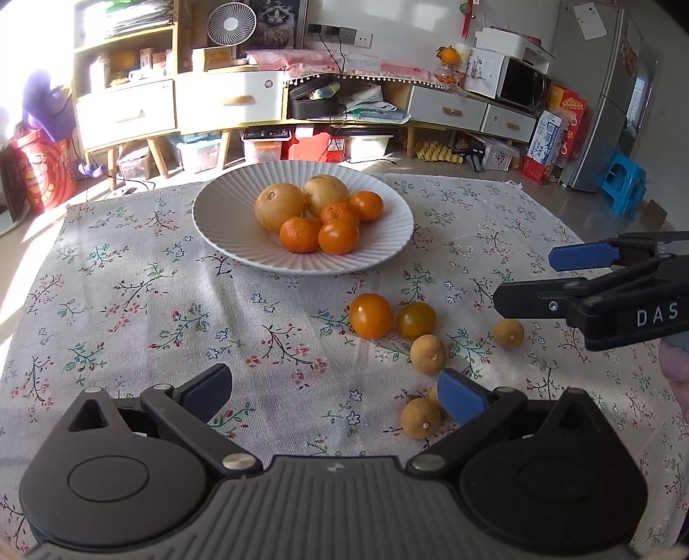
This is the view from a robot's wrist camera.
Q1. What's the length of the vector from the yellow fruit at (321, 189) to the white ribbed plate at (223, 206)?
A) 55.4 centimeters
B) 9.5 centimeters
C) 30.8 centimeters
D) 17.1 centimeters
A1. B)

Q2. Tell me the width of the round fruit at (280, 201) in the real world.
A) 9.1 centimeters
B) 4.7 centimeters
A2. B)

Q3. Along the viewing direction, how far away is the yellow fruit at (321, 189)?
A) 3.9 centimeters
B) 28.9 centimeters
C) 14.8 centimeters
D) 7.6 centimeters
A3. B)

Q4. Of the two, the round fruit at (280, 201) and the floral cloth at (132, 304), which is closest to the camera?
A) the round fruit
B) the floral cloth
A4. B)

